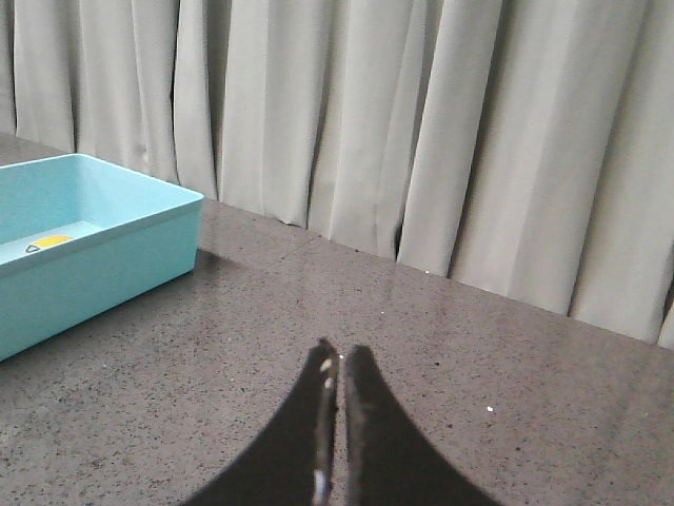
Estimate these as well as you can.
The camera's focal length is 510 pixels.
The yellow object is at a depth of 69 cm.
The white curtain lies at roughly 66 cm from the camera.
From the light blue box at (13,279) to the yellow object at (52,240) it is 27 cm.
